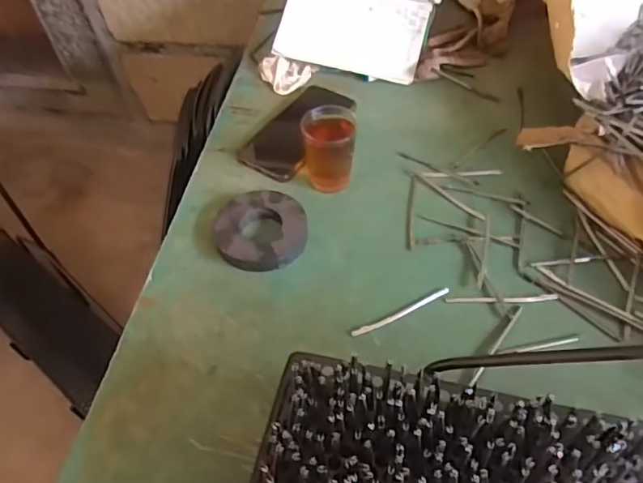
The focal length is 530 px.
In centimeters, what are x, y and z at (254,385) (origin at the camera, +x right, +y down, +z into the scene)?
(-5.8, 12.5, 45.8)

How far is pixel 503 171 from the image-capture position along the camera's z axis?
606 mm

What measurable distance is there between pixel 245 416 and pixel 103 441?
0.117 metres

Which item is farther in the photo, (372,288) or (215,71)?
(215,71)

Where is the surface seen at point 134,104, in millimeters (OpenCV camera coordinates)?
(-509, -370, 1433)

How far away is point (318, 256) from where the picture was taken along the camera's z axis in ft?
1.782

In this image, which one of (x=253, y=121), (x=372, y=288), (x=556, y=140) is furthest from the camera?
(x=253, y=121)

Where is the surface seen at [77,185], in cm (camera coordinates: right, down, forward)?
(-70.9, -16.3, 153.5)

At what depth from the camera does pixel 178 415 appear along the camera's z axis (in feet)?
1.455

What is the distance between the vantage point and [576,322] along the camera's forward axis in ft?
1.602

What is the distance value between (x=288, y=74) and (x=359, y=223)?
0.279m

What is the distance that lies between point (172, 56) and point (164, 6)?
14.0 centimetres

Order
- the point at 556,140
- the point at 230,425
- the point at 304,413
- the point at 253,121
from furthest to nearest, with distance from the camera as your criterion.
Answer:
1. the point at 253,121
2. the point at 556,140
3. the point at 230,425
4. the point at 304,413

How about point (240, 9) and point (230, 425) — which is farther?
point (240, 9)

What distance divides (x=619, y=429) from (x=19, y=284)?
1354 mm

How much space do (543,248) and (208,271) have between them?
13.51 inches

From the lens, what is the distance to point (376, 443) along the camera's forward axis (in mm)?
305

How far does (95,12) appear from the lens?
4.049 ft

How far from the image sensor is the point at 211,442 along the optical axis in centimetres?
42.9

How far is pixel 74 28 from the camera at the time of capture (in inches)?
50.61

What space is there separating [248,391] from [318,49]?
492 mm

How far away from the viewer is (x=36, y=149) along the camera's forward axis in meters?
1.552

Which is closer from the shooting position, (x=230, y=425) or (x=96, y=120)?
(x=230, y=425)
